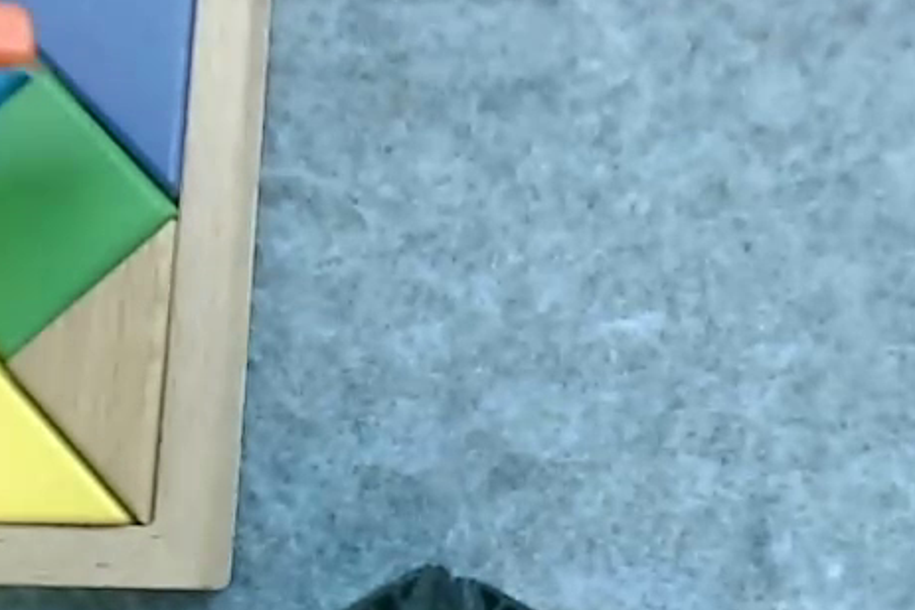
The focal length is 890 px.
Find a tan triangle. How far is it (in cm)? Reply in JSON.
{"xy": [91, 368], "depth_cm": 13.8}
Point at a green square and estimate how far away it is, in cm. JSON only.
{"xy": [34, 204], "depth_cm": 14.2}
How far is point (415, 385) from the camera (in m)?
0.144
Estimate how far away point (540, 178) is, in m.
0.149
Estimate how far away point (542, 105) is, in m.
0.151
